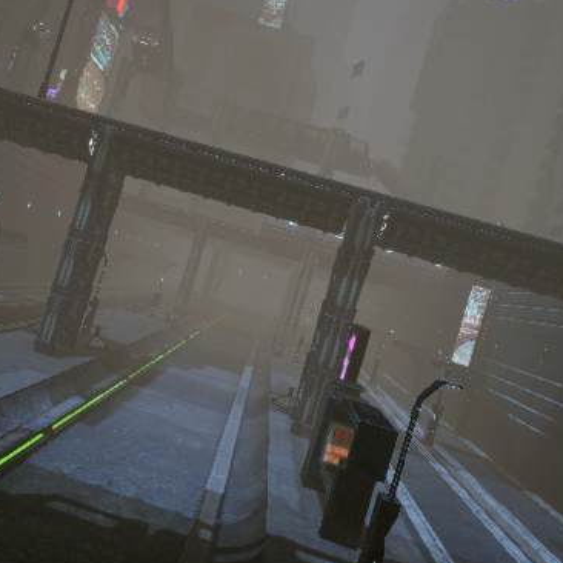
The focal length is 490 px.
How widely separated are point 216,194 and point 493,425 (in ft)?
79.5

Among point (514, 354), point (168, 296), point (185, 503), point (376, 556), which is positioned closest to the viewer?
point (376, 556)

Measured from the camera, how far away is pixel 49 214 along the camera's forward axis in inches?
1833

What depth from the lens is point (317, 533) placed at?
15.1 meters

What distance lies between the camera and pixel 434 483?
23858mm

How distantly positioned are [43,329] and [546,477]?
27175mm

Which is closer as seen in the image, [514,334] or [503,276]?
[503,276]

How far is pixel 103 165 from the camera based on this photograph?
2397cm

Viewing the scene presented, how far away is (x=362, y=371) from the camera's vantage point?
57680mm

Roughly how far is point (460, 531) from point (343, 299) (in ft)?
38.5

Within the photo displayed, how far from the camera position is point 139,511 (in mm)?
14944

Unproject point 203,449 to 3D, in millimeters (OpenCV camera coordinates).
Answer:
(-3482, 7340, 21566)

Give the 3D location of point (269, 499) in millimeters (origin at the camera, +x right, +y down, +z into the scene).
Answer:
(-448, 7053, 16285)

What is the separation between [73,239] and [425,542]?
19872mm

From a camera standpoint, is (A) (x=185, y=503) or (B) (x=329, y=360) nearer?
(A) (x=185, y=503)

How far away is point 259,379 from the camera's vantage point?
129 feet

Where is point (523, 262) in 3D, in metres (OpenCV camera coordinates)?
(11.13, -0.95, 24.03)

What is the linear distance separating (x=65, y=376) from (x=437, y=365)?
2574cm

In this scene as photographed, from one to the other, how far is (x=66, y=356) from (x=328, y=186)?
1609cm

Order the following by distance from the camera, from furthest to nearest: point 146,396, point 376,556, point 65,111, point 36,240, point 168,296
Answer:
point 168,296 → point 36,240 → point 146,396 → point 65,111 → point 376,556

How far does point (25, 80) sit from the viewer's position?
42.8 meters

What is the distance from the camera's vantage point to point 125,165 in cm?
2387

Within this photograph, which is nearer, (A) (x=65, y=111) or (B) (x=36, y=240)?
(A) (x=65, y=111)
